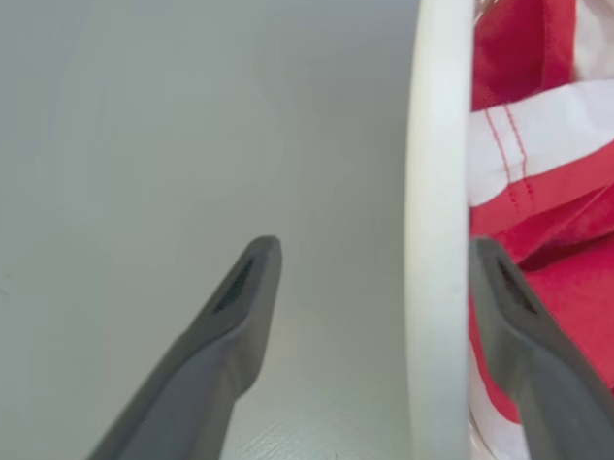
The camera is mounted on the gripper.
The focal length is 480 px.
Prompt: depth from camera for pixel [48, 241]
Answer in m. Round it. Reply in plain English.
Response: In camera coordinates, pixel [48, 241] has a depth of 0.23 metres.

Prompt: Estimate the camera's range to pixel [198, 107]. Answer in m. Round it. Reply in plain English.
Response: In this image, the depth of pixel [198, 107] is roughly 0.23 metres.

Prompt: So how far away from us is pixel [34, 319] in this picture in m? Round it. Reply in plain English.
Response: Pixel [34, 319] is at a depth of 0.23 metres.

Prompt: What's the as-the-crow-flies distance from pixel [48, 241] to pixel [198, 107] in m? Round it. Reply in plain English.
Response: Between pixel [48, 241] and pixel [198, 107], the distance is 0.09 metres.

Prompt: Depth estimate for pixel [93, 39], please. Answer in m. Round it. Reply in plain English.
Response: From where the picture was taken, pixel [93, 39] is about 0.23 metres away.

Prompt: What depth would a depth sensor at the camera report for pixel [576, 259] in m? Round it. Reply in plain English.
Response: From the viewpoint of this photo, pixel [576, 259] is 0.14 metres away.

Prompt: Find the depth of pixel [189, 235]. Answer in m. Round it. Reply in plain English.
Response: In camera coordinates, pixel [189, 235] has a depth of 0.23 metres.

Prompt: How far is pixel [613, 207] from where the picture was taken in m? Round it. Reply in plain English.
Response: Pixel [613, 207] has a depth from the camera of 0.13 metres.

